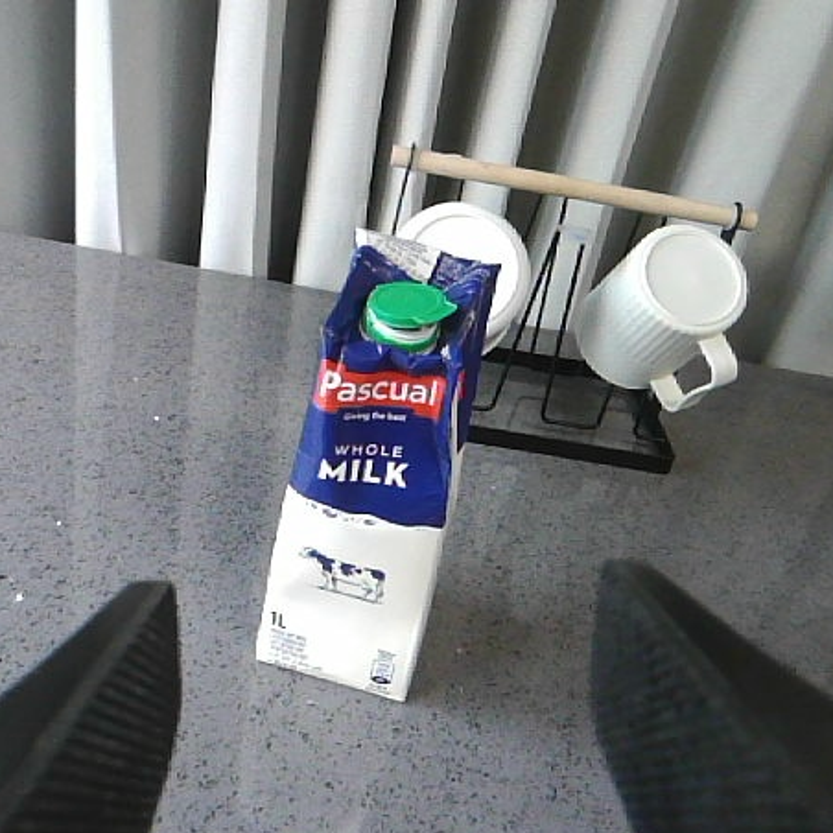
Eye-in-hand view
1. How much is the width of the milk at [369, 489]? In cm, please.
6.4 cm
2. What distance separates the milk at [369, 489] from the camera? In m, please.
0.365 m
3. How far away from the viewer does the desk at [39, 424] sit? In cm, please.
56.3 cm
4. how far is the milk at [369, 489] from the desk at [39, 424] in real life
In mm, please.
292 mm
